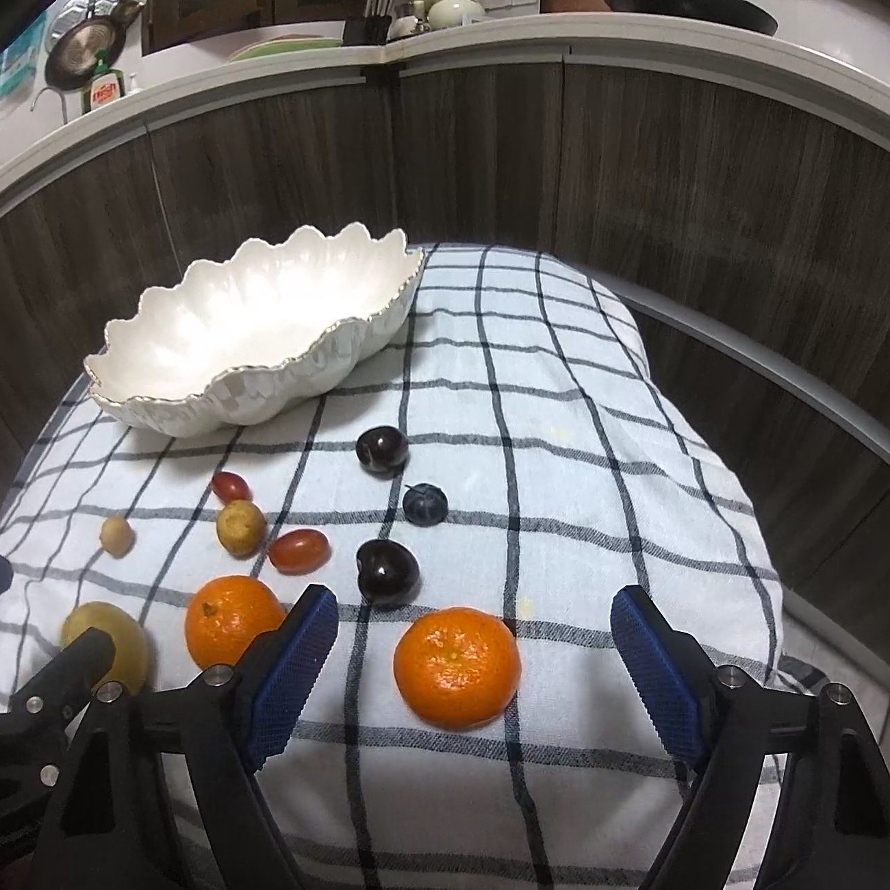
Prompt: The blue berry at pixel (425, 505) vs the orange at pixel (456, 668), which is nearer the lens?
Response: the orange

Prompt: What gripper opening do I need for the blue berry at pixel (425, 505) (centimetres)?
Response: Probably around 2.2 centimetres.

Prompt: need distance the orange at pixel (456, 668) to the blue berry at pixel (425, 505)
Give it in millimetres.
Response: About 88 millimetres.

